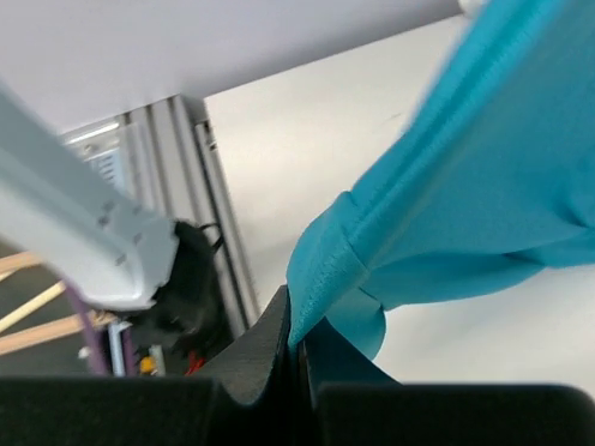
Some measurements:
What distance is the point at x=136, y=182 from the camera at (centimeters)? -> 54.6 centimeters or so.
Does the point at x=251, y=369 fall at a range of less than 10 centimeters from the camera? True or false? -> true
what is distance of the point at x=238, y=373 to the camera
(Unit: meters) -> 0.081 meters or so.
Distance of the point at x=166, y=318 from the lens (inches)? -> Somewhere near 13.1 inches.
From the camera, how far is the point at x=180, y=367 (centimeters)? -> Somewhere near 42.7 centimeters.
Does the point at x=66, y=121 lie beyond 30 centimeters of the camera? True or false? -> true
